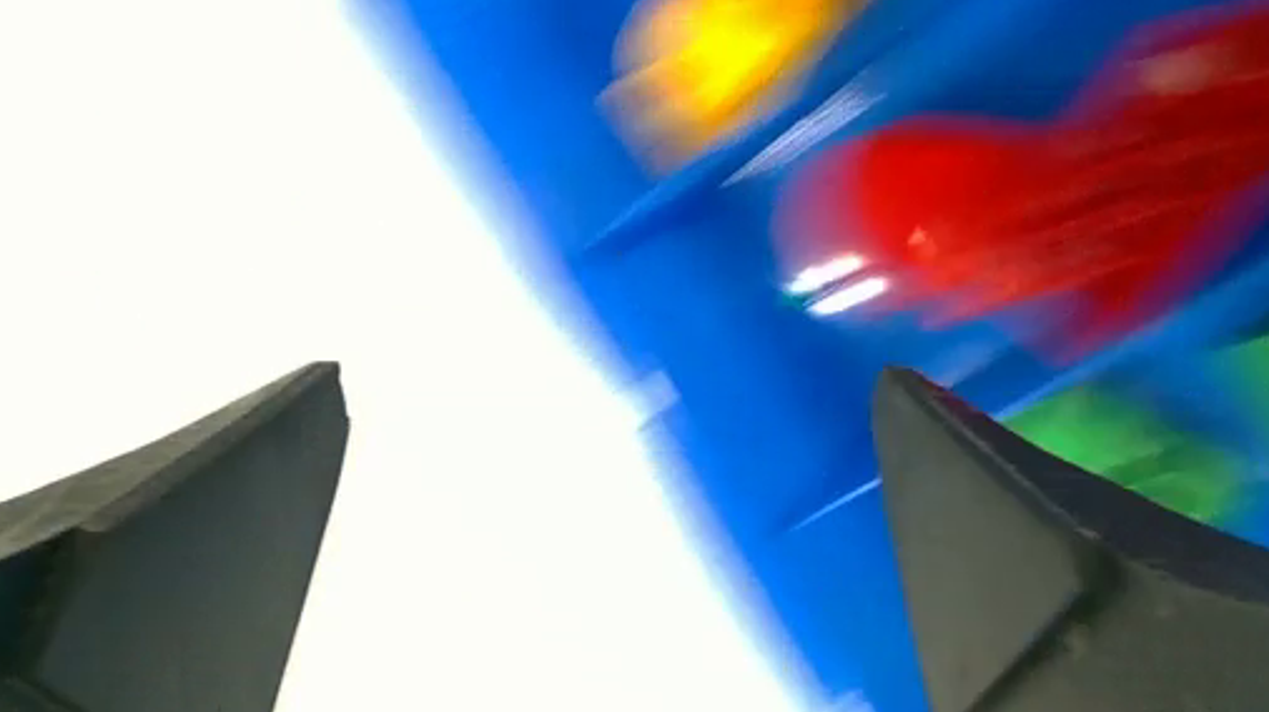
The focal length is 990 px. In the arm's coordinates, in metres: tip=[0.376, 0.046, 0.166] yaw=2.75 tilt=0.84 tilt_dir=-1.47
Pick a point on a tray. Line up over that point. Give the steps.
Tray: pixel (773, 397)
Spot straight below the gripper: (833, 277)
Error right in the image ≈ -0.018 m
Error up in the image ≈ -0.037 m
Image right, in the arm's axes = (cos(yaw), sin(yaw)) = (cos(2.75), sin(2.75)) = (-0.924, 0.382)
Image up, in the arm's axes = (-sin(yaw), cos(yaw)) = (-0.382, -0.924)
Move = error right × image right + error up × image up = -0.018 × (-0.924, 0.382) + (-0.037) × (-0.382, -0.924) = (0.031, 0.027) m
Target = tip + move = (0.376, 0.046) + (0.031, 0.027) = (0.407, 0.073) m
Length of the move = √(0.031² + 0.027²) = 0.041 m
Lined up already (within 0.02 m)? 0.041 ≥ 0.02, so no
